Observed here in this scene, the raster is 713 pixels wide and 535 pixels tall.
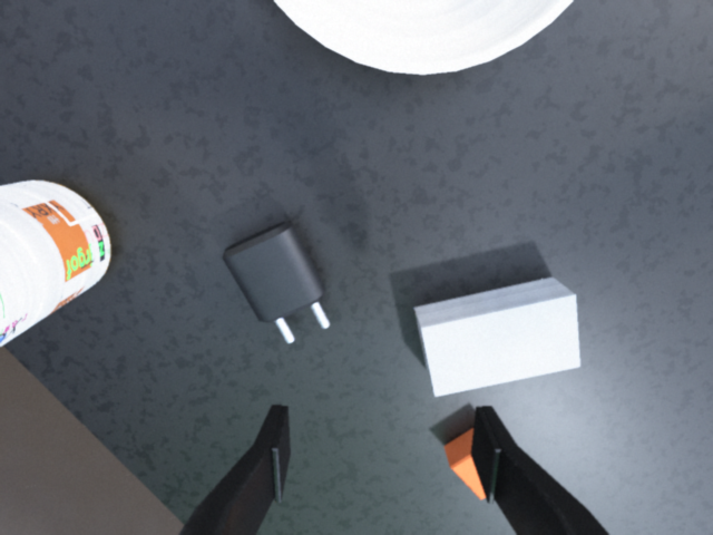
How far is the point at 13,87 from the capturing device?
0.173m

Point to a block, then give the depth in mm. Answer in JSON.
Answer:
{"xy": [499, 336], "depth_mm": 192}

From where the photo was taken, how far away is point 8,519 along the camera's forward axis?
16.98 inches

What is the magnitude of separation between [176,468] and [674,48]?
319 millimetres

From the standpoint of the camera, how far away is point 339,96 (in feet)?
0.579

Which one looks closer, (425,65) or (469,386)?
(425,65)

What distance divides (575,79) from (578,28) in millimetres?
19

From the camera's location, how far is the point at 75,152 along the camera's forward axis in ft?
0.597

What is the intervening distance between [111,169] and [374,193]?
4.58 inches

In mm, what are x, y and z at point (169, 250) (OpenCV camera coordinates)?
(-88, -8, 198)

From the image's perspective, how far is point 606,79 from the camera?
17.7cm

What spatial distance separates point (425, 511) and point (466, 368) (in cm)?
11.8

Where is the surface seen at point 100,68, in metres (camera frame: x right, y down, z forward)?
(-0.104, -0.081, 0.171)

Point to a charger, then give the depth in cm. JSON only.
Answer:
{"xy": [276, 275], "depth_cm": 18.6}

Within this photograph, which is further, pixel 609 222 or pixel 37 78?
pixel 609 222

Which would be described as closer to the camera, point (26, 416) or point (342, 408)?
point (342, 408)

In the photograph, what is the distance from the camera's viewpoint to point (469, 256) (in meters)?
0.202

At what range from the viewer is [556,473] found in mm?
248

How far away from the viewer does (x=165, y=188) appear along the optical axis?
18.8 cm
